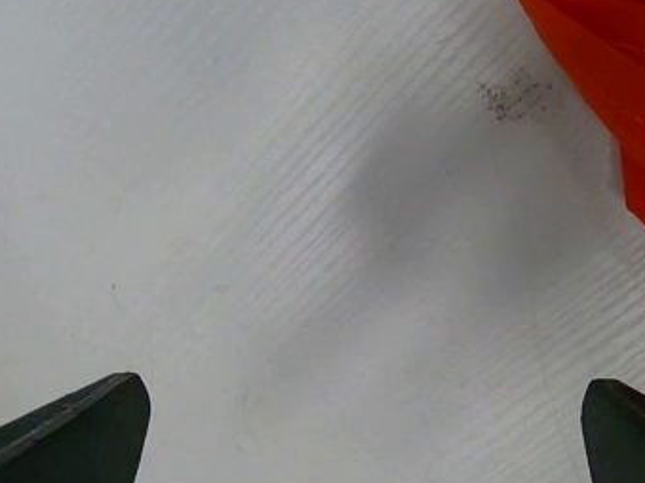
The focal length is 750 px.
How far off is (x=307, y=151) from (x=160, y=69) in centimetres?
5.2

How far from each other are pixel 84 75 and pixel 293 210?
0.079 meters

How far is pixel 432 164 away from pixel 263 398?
3.95 inches

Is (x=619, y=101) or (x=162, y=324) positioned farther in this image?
(x=162, y=324)

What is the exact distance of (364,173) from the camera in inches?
9.04

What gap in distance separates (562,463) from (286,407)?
95 mm

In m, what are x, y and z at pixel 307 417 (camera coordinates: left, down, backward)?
(0.005, 0.061, -0.255)

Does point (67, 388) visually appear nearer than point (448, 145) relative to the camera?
No

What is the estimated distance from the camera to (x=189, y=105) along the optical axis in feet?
0.786

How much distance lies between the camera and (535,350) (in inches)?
8.97

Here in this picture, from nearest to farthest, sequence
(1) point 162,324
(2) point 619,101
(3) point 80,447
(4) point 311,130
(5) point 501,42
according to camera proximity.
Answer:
(3) point 80,447
(2) point 619,101
(5) point 501,42
(4) point 311,130
(1) point 162,324

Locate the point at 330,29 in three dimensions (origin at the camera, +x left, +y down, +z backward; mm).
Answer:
(-3, -61, -222)

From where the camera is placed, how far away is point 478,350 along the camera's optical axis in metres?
0.233

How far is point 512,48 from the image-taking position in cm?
21.0

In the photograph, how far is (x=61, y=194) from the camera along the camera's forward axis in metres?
0.259

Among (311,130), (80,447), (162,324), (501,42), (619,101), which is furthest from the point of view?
(162,324)

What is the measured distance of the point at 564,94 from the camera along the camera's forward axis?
0.684ft

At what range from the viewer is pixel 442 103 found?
218 mm

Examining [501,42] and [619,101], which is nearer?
[619,101]

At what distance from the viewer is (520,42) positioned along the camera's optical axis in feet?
0.685

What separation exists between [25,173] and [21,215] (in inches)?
0.59

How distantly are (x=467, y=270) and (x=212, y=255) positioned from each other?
0.084m

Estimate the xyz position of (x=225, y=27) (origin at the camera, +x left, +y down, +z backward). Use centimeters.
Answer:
(2.8, -6.3, -23.1)
